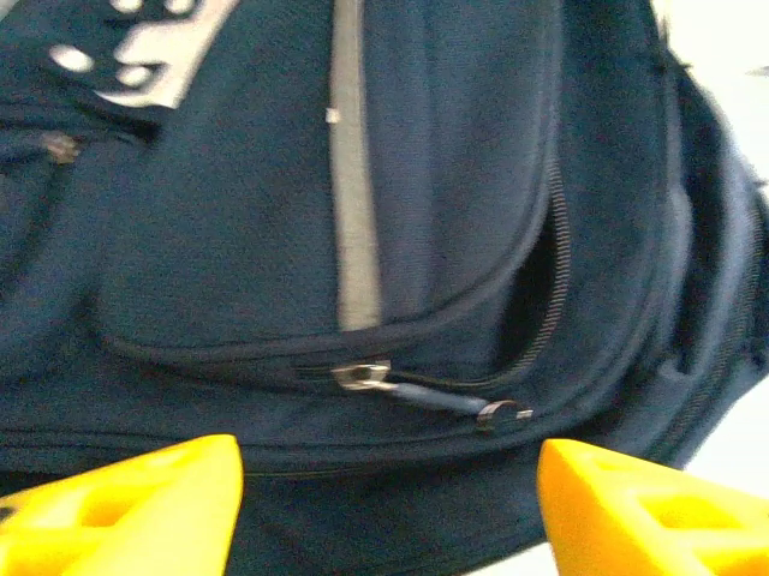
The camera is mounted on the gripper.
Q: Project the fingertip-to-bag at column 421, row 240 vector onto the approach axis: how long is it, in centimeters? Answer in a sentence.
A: The axial distance from the jaws to the bag at column 421, row 240 is 6.2cm.
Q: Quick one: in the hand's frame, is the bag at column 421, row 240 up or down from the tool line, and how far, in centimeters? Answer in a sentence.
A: Aligning the fingers with the bag at column 421, row 240, as seen in the wrist camera, takes a vertical move of 2.4cm up.
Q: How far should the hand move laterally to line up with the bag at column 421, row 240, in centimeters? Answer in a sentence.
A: Seen from the wrist camera, the bag at column 421, row 240 is offset from the fingertips by 1.0cm to the right.
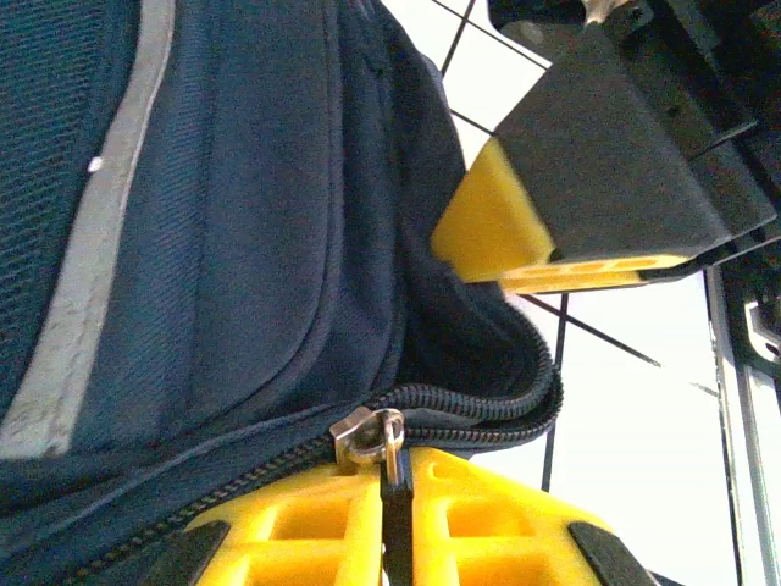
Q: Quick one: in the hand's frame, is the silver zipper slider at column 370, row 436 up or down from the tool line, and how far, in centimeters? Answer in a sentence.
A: Aligning the fingers with the silver zipper slider at column 370, row 436, as seen in the wrist camera, takes a vertical move of 1.5cm up.
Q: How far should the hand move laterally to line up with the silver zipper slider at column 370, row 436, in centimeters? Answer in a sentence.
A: Seen from the wrist camera, the silver zipper slider at column 370, row 436 is offset from the fingertips by 0.4cm to the left.
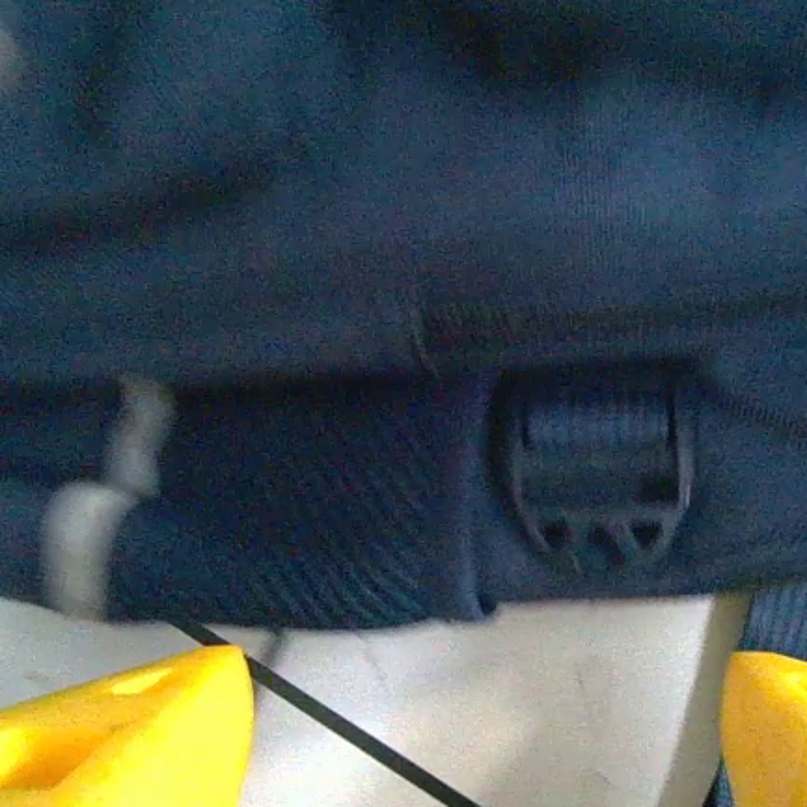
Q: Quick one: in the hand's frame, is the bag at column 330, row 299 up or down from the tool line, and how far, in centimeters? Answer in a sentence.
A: Aligning the fingers with the bag at column 330, row 299, as seen in the wrist camera, takes a vertical move of 3.8cm up.
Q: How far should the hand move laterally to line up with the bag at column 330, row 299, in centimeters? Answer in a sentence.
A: Seen from the wrist camera, the bag at column 330, row 299 is offset from the fingertips by 2.4cm to the left.
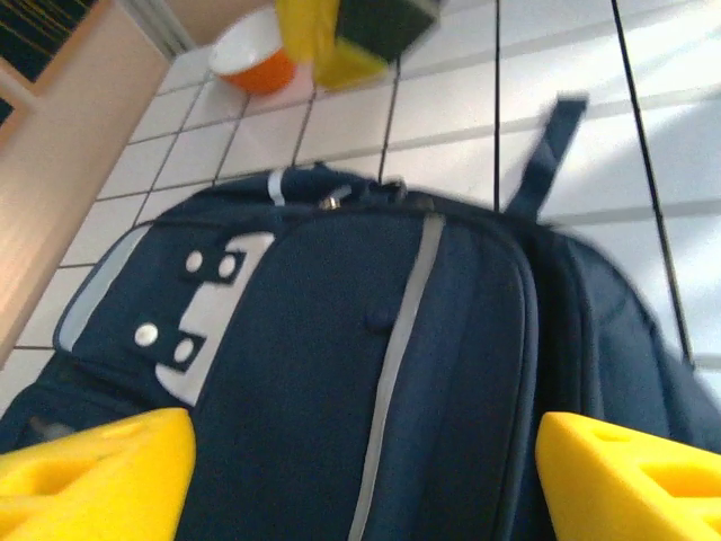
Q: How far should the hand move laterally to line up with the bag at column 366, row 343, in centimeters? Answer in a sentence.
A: Seen from the wrist camera, the bag at column 366, row 343 is offset from the fingertips by 0.2cm to the right.
